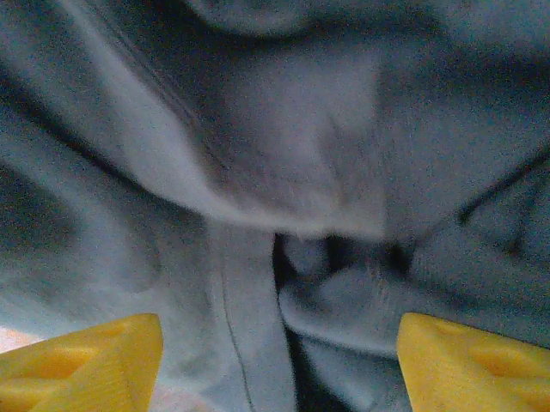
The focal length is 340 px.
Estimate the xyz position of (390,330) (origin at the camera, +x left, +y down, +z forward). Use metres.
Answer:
(-0.038, 0.043, 0.113)

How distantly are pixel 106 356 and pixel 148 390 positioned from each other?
2.5 cm

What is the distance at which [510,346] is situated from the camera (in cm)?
7.1

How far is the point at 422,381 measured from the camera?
0.263 ft

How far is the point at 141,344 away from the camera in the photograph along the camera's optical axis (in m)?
0.082

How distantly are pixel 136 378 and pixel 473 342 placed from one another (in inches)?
3.06

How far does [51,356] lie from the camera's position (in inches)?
2.79

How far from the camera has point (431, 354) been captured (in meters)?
0.075

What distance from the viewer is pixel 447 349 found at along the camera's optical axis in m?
0.070

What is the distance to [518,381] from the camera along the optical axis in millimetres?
60

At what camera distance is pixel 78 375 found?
61 mm

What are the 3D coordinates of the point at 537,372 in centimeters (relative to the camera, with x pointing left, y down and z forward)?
(-4.9, 3.2, 6.4)

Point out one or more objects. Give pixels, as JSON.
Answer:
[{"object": "t-shirt", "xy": [284, 172]}]

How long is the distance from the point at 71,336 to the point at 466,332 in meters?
0.091
